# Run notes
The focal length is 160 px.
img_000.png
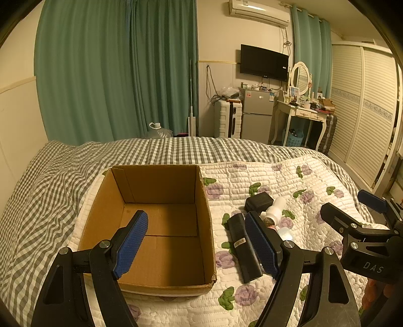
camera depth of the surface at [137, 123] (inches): 83
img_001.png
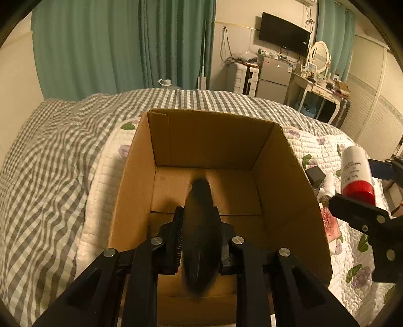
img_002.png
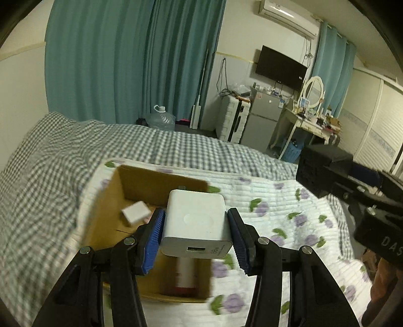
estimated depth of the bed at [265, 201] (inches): 16
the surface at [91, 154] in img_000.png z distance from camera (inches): 20
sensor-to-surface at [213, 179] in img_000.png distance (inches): 16
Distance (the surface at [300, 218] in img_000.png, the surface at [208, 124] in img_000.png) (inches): 80
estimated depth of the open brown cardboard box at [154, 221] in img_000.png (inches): 13
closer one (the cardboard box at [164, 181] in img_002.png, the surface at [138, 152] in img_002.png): cardboard box at [164, 181] in img_002.png
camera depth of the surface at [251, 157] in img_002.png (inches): 21
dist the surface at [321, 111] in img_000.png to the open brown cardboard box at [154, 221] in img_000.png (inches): 92
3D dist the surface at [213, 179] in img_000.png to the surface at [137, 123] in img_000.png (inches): 81
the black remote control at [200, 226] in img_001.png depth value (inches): 3
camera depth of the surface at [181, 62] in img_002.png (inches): 66
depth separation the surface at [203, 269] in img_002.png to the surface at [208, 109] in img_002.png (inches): 73
